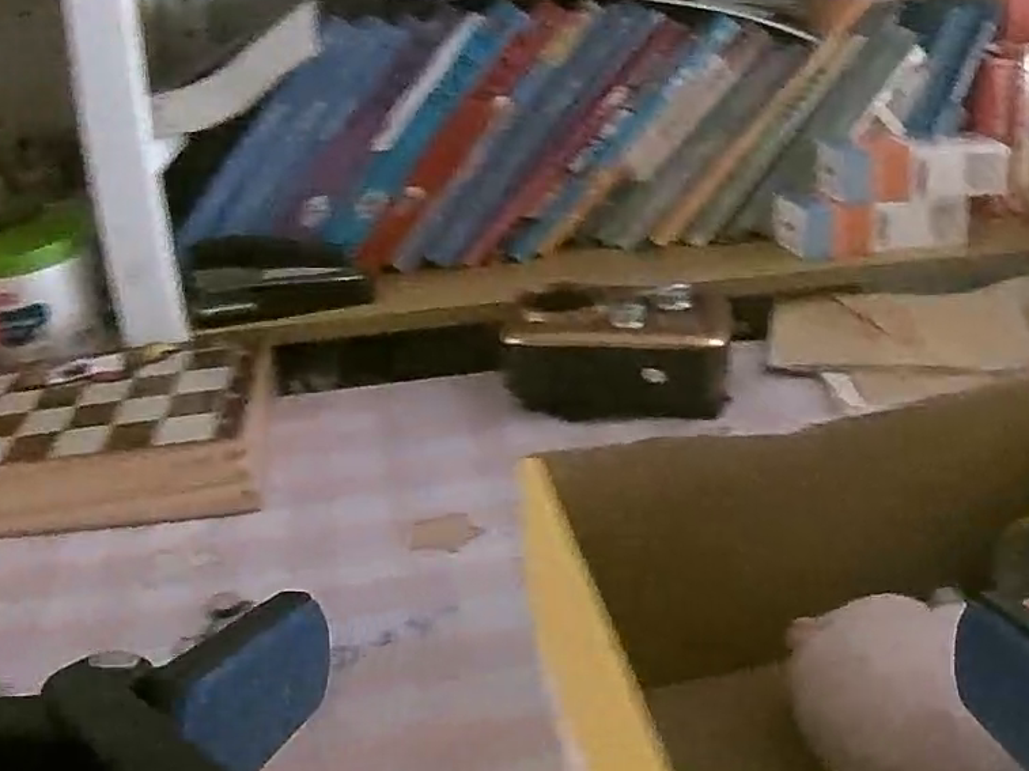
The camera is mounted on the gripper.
If the pink plush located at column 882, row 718 were slid sideways to the farther side edge of the photo, which edge would it reach, right or left?
left

Looking at this photo's reflection in a mirror, which side of the picture is the pink plush on, left or right?
left

